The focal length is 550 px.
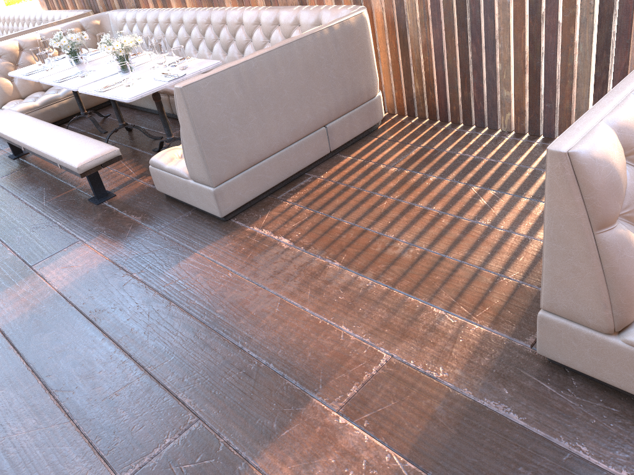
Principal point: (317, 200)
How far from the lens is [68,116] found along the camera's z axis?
5.76 meters

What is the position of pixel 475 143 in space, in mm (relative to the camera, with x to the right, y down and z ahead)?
(1033, -371, 3577)

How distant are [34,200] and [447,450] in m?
3.57

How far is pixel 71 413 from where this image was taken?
7.10ft

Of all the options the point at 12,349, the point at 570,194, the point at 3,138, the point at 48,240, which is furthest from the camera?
the point at 3,138

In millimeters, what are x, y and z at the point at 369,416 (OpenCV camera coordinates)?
(181, 748, 1897)

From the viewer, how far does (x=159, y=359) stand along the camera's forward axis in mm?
2341

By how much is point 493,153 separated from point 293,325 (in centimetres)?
180

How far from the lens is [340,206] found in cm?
319

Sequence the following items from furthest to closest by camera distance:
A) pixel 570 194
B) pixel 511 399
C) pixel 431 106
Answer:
pixel 431 106 > pixel 511 399 > pixel 570 194

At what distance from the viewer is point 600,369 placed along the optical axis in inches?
69.4

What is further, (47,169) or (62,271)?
(47,169)

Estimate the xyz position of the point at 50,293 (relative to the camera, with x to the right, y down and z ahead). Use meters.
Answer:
(-1.44, 0.50, 2.95)

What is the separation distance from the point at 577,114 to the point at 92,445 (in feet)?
9.93

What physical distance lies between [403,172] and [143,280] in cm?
166

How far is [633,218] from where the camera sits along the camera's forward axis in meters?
1.63

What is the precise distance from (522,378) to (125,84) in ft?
10.3

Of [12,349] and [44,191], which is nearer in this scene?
[12,349]

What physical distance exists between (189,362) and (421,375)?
957 mm

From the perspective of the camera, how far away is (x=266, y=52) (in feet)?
10.5

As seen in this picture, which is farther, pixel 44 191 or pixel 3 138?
pixel 3 138

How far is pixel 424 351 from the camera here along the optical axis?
2108 millimetres

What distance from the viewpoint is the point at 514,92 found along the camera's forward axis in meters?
3.47
